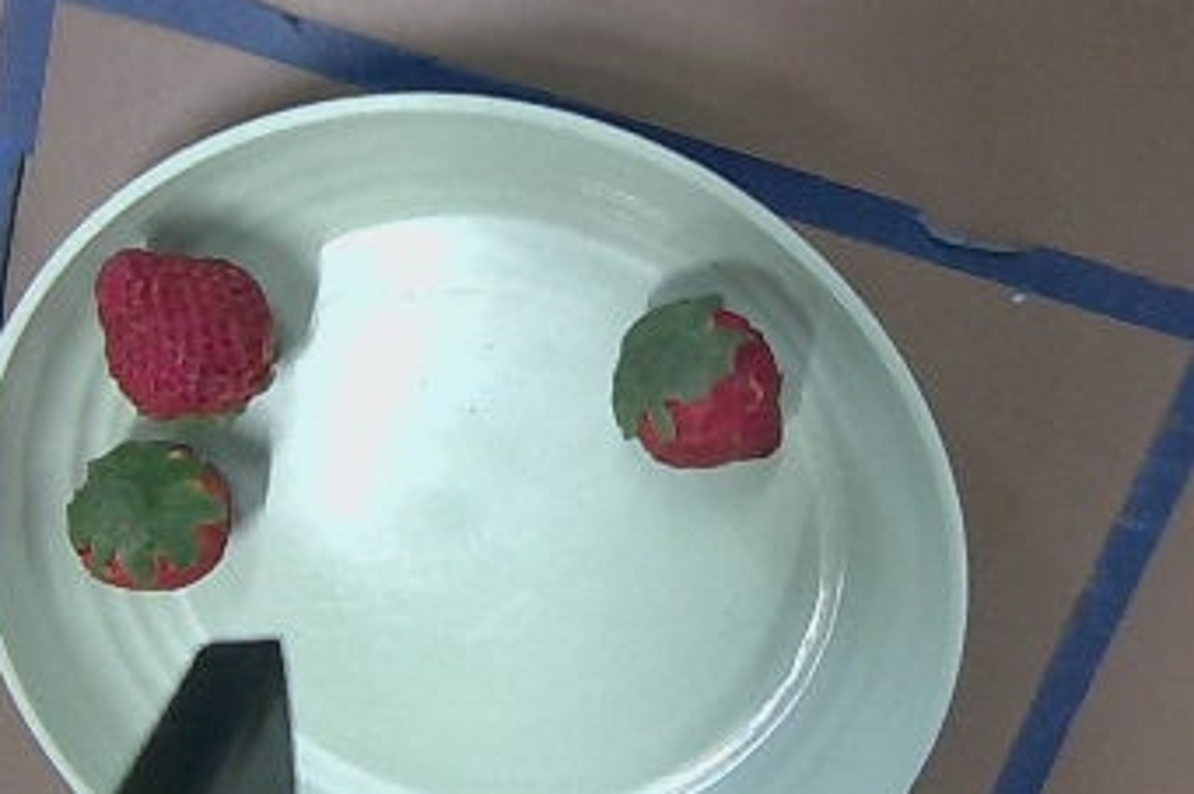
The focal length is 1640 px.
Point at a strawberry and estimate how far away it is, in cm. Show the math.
Position in the image: (698, 376)
Opposite edges: (691, 299), (701, 467)
Size in the image = √((701 − 691)² + (467 − 299)²) = 168 px
Actual size ≈ 3.1 cm
Distance from the camera = focal length × actual size ÷ size in the image = 1640 × 3.1 ÷ 168 = 30.3 cm
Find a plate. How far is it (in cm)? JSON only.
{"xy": [614, 697], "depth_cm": 33.9}
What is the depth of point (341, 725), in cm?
34.8
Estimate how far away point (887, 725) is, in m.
0.324
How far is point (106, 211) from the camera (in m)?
0.289
